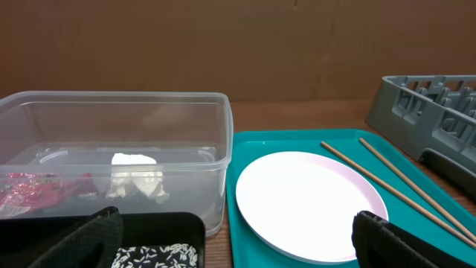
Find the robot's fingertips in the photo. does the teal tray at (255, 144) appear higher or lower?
In the photo, the teal tray at (255, 144) appears higher than the robot's fingertips.

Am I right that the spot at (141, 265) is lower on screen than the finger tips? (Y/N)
Y.

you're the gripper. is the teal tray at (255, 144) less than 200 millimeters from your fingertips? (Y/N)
N

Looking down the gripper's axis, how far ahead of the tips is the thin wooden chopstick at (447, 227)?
14.4 centimeters in the pointing direction.

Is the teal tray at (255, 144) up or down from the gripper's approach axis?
For pointing at the teal tray at (255, 144), the required vertical shift in the gripper's frame is down.

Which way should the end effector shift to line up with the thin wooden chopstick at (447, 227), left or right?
Pretty sure it's right.

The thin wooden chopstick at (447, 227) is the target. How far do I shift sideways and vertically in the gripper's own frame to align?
Go 25.7 centimeters to the right and 15.9 centimeters down.

